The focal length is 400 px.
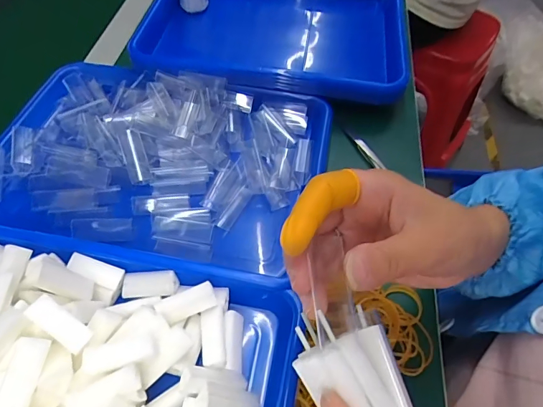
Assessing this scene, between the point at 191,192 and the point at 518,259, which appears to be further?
the point at 191,192

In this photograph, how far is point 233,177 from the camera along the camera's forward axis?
0.411m

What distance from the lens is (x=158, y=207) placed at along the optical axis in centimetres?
38.1

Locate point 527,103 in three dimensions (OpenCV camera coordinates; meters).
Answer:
(0.989, -0.387, 1.564)

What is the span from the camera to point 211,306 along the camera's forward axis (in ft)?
1.022

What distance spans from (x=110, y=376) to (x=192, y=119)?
0.271 metres

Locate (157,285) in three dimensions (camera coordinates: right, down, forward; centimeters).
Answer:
(-9.4, 6.8, 32.7)

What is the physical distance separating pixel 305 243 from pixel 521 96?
5.697ft

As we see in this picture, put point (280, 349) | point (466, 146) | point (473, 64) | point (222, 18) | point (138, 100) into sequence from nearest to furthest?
point (280, 349), point (138, 100), point (222, 18), point (473, 64), point (466, 146)

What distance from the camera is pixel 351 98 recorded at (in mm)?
473

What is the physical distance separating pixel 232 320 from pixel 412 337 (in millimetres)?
148

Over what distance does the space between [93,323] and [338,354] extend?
186mm

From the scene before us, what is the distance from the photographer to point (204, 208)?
38.9cm

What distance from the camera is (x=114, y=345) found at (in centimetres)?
26.8

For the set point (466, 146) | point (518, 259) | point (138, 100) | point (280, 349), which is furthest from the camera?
point (466, 146)

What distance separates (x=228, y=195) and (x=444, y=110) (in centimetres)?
98.9

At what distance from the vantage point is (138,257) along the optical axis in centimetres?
33.2

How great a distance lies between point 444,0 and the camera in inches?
38.97

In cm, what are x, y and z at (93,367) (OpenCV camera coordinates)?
(-11.7, 10.8, 26.1)

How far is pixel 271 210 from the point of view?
1.308 feet

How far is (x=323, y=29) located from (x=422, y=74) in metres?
0.667

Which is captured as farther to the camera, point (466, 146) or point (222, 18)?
point (466, 146)

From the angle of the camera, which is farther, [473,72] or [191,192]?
[473,72]
